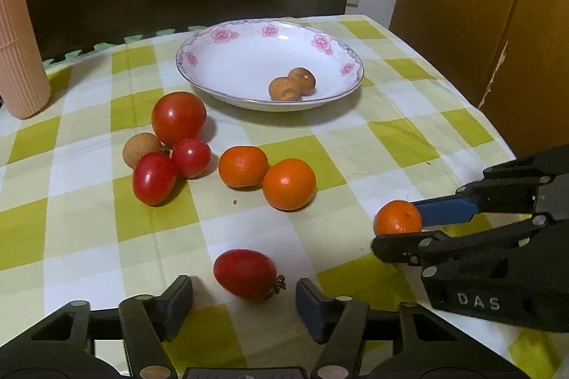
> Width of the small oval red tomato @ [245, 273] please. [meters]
around 0.028 meters
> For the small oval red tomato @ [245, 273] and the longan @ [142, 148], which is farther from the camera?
the longan
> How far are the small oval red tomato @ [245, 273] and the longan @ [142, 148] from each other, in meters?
around 0.120 meters
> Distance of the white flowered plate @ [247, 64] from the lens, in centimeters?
around 29.6 centimeters
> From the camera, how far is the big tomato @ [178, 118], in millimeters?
around 207 millimeters
